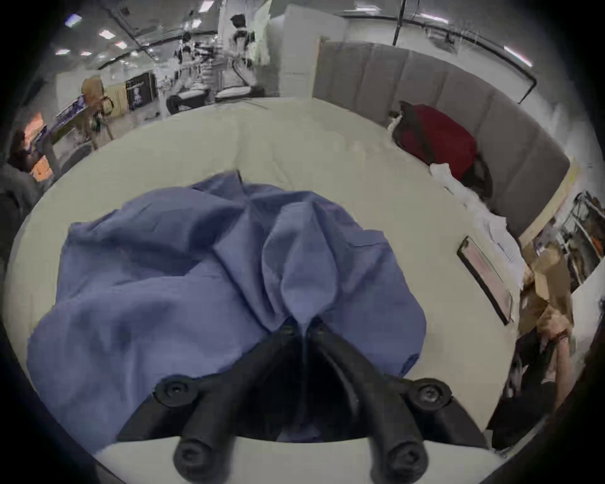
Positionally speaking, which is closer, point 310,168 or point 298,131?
point 310,168

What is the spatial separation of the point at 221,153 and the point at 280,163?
11.2cm

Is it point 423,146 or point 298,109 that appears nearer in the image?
point 423,146

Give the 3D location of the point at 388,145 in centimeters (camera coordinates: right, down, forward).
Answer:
(23.7, -27.0, 41.7)

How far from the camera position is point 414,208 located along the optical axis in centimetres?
25.6

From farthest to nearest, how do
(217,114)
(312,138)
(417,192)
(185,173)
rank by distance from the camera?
1. (217,114)
2. (312,138)
3. (417,192)
4. (185,173)

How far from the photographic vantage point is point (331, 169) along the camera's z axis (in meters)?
0.278

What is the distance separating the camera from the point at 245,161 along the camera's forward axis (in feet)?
0.850

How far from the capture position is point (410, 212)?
0.808ft

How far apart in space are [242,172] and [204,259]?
6.27 inches

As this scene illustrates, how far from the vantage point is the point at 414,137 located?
391 mm

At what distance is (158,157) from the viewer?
0.255m

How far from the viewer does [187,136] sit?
31.9 centimetres

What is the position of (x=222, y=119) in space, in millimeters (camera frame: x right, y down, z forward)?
(-227, -348, 397)

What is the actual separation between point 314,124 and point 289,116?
3.77 inches

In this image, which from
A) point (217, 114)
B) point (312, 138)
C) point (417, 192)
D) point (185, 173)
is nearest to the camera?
point (185, 173)

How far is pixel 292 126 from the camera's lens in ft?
1.260

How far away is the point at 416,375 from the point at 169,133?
66.5 cm

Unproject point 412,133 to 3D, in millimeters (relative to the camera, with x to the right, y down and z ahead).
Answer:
(313, -311, 386)

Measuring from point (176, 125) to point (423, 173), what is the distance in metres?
0.706

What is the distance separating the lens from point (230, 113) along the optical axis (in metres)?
0.437

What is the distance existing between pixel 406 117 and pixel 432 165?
163 millimetres
